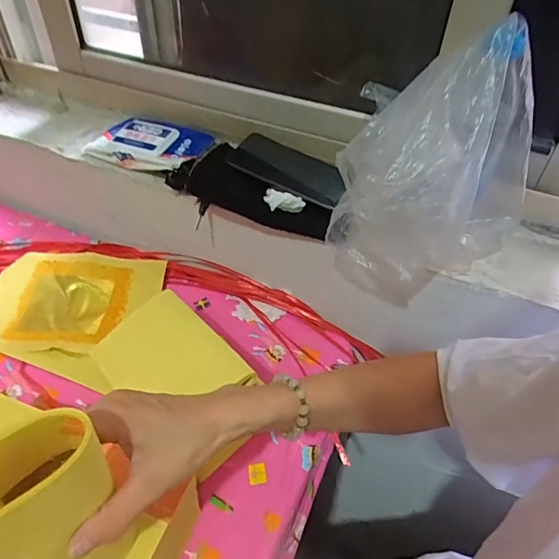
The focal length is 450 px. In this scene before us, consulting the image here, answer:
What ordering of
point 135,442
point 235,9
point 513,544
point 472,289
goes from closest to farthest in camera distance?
point 135,442
point 513,544
point 472,289
point 235,9

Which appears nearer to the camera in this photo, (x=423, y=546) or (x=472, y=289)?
(x=472, y=289)

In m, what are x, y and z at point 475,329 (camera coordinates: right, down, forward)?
(0.226, 0.058, 0.520)

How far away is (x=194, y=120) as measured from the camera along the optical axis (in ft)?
2.13

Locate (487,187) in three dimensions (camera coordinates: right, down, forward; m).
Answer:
(0.216, -0.095, 0.468)

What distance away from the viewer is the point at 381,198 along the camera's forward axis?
0.39 m

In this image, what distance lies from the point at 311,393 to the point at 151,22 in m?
0.56

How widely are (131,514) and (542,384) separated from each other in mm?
279

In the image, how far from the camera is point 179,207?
23.98 inches

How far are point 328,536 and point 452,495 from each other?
462 millimetres

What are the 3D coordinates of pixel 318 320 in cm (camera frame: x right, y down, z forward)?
(5.3, 5.5, 60.3)

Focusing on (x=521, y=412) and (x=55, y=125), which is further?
(x=55, y=125)

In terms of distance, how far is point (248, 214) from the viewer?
534 mm

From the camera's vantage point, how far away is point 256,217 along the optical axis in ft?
1.76

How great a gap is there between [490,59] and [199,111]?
39.6 centimetres

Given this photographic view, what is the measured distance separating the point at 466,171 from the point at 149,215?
1.442ft

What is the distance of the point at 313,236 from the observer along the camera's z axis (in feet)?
1.72

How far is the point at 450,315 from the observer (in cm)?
52.1

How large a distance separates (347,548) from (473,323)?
844 millimetres

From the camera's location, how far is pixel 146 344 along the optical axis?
469 mm

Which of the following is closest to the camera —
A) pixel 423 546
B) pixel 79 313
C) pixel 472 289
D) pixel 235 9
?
pixel 472 289

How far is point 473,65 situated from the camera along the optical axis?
14.38 inches

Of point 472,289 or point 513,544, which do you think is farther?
point 472,289
